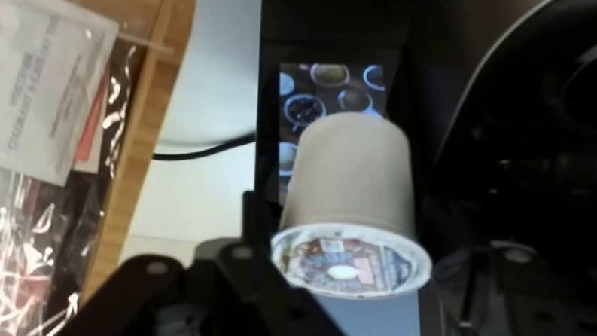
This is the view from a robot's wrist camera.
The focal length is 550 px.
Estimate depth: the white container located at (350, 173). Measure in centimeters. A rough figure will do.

16 cm

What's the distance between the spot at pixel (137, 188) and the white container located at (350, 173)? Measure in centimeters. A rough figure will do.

7 cm

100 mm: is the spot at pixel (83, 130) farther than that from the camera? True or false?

true

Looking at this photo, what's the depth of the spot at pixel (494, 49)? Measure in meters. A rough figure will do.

0.20 m

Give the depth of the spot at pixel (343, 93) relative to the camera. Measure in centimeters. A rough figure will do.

29 cm

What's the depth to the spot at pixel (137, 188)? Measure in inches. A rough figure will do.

7 in

